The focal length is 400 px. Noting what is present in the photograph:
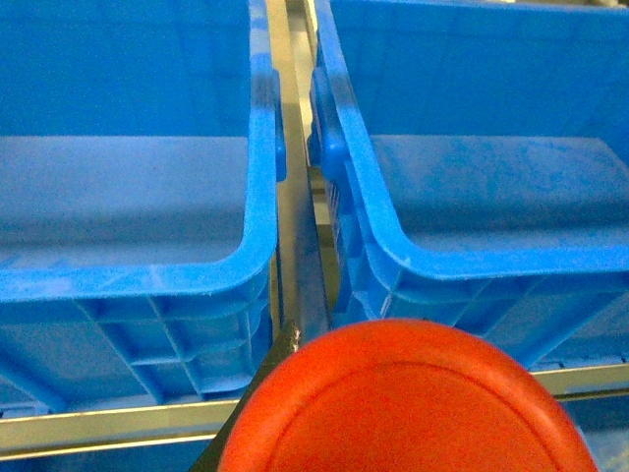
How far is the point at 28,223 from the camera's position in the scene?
37.8 cm

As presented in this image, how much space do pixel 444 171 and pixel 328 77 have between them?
0.796 feet

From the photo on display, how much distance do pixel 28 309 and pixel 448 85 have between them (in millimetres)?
435

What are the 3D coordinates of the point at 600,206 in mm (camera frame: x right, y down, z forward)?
(319, -49, 462)

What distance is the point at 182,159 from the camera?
0.434m

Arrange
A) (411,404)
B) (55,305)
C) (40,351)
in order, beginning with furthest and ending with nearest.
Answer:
(40,351)
(55,305)
(411,404)

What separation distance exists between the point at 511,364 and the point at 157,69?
0.423m

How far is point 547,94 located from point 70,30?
505 millimetres

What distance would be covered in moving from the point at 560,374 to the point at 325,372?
1.034 feet

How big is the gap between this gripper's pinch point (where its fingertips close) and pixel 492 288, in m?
0.120

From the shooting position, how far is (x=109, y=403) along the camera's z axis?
10.21 inches

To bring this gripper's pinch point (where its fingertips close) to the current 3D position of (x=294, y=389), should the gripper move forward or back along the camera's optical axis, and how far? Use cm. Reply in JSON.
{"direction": "back", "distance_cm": 3.6}

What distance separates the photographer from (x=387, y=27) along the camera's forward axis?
0.385 metres

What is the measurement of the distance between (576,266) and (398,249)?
0.081 metres

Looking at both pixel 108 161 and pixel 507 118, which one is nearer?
pixel 108 161

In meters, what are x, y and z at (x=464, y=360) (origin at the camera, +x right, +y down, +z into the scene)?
(0.023, 0.018, 0.065)

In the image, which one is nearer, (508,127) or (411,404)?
(411,404)

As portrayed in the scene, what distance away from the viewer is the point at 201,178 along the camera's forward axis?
422 mm

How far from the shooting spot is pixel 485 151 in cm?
49.6

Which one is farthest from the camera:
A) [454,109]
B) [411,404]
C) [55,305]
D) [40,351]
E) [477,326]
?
[454,109]

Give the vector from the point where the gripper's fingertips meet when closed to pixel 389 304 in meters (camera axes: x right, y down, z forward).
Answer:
(0.025, 0.006, 0.107)

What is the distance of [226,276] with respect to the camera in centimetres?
16.1

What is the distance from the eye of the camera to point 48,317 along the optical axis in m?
0.168

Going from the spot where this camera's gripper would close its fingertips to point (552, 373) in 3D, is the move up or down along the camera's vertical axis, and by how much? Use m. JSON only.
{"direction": "down", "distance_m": 0.072}

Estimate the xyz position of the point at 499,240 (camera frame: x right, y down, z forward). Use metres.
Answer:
(0.184, -0.009, 0.420)

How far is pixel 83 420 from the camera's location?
26.1 cm
